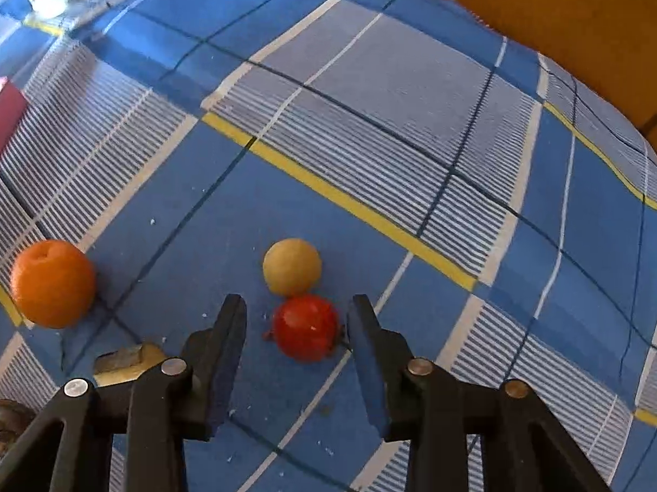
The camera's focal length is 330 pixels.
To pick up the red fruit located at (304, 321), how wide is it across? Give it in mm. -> About 25 millimetres.
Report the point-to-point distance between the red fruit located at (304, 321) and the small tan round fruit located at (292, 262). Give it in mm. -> About 24 millimetres.
